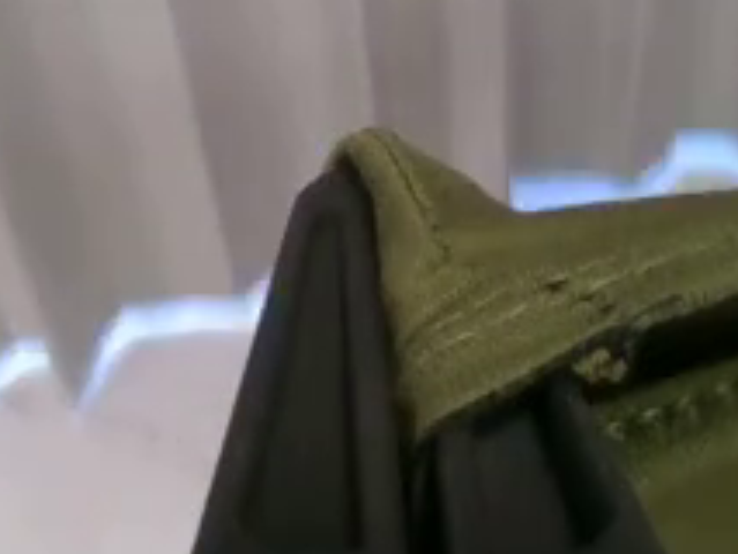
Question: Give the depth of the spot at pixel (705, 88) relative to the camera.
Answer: About 5.1 feet.

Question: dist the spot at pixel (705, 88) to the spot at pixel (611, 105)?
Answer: About 0.5 feet.

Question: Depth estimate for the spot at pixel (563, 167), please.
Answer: About 5.1 feet.

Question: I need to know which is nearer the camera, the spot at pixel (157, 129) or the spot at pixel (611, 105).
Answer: The spot at pixel (157, 129).

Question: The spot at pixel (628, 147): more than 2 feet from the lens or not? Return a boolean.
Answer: True

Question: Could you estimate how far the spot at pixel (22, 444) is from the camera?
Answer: About 4.5 feet.

